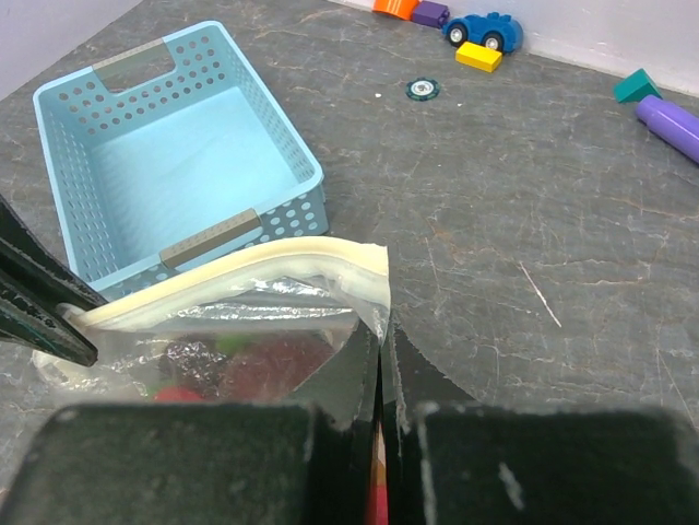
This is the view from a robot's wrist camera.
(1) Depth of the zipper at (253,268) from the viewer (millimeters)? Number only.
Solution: 156
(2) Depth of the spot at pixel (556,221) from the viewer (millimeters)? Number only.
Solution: 431
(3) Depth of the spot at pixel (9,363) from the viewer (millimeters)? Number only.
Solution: 440
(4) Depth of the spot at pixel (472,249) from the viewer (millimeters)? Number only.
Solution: 429
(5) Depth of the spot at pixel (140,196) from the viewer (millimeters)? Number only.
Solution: 526
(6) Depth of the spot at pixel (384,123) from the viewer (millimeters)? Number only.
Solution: 536
